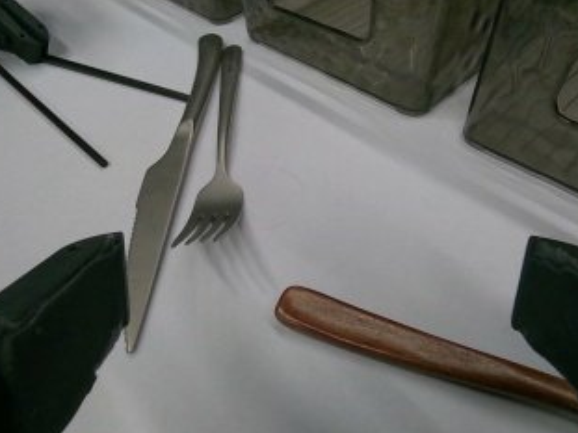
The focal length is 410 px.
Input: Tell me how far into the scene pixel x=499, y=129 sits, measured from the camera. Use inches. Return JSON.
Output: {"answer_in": 7.3}
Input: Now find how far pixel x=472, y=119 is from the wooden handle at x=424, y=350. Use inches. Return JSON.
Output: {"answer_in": 4.6}
